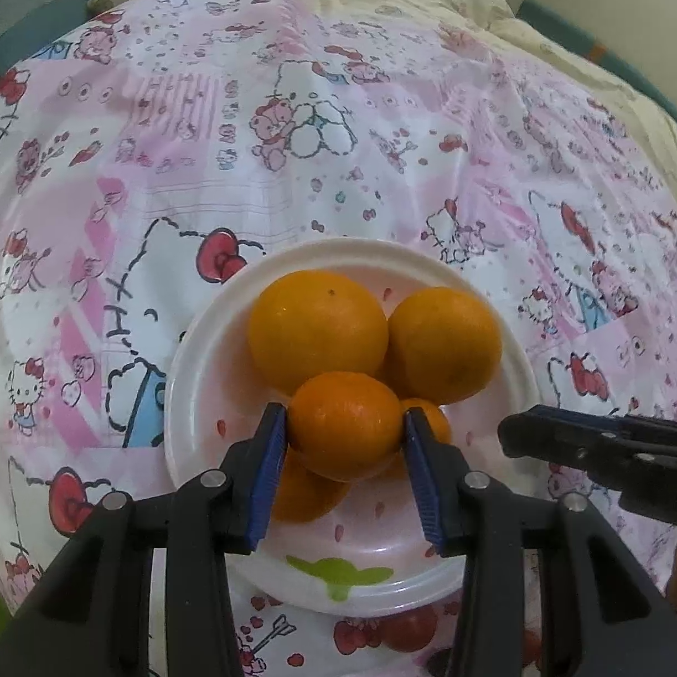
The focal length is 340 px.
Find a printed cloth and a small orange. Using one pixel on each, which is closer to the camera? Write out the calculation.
Printed cloth: pixel (213, 124), depth ≈ 23.1 cm
Small orange: pixel (346, 419), depth ≈ 10.5 cm
Comparison: 10.5 < 23.1
Answer: small orange
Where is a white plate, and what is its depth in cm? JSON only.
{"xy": [217, 397], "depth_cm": 15.4}
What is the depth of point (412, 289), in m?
0.199
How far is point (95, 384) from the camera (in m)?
0.131
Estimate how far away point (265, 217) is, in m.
0.207
